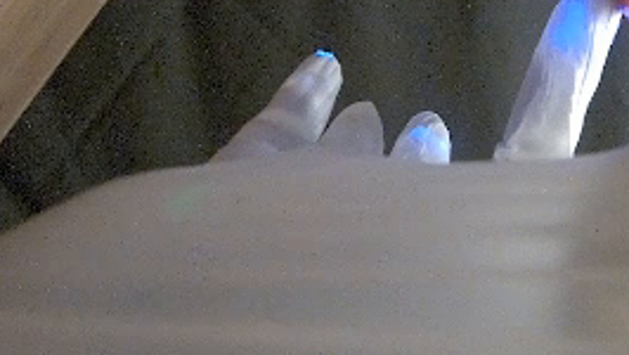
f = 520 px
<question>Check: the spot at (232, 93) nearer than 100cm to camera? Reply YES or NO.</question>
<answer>YES</answer>
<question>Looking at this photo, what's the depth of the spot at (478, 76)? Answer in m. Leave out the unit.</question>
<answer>0.506</answer>
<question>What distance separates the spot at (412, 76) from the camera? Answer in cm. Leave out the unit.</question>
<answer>51.0</answer>
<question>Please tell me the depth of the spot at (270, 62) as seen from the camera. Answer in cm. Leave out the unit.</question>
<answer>51.3</answer>
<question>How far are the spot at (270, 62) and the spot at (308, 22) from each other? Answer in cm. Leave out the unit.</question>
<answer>5.1</answer>
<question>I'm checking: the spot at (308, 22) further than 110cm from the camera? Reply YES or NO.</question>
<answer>NO</answer>
